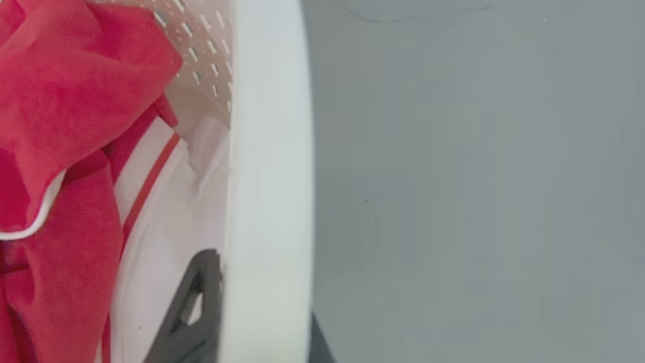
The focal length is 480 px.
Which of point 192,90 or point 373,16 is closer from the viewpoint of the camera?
point 192,90

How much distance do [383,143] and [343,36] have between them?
53mm

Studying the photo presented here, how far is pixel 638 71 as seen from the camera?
227 millimetres

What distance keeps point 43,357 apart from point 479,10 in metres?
0.221

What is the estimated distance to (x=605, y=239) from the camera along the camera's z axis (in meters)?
0.221

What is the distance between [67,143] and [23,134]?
0.012m

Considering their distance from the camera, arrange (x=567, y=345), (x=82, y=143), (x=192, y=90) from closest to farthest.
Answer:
(x=82, y=143)
(x=192, y=90)
(x=567, y=345)

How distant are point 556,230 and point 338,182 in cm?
9.1

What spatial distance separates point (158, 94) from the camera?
0.467ft

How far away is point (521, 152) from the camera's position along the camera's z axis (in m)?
0.223

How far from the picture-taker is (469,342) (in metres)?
0.215

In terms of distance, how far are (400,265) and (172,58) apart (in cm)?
13.1

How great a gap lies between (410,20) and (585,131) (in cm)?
8.7

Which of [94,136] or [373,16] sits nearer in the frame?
[94,136]

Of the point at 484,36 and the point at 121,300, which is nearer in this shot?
the point at 121,300

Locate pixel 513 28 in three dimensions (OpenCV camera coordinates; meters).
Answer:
(0.082, -0.067, 0.228)

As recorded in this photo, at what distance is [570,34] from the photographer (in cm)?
22.8

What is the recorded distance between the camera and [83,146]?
4.96 inches

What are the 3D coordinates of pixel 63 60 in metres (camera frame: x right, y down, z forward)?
(-0.072, -0.034, 0.123)

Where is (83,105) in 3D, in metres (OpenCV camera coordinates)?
(-0.066, -0.021, 0.125)

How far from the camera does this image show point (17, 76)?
11.6 cm

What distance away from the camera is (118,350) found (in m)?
0.144

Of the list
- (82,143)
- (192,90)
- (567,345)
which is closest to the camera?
(82,143)
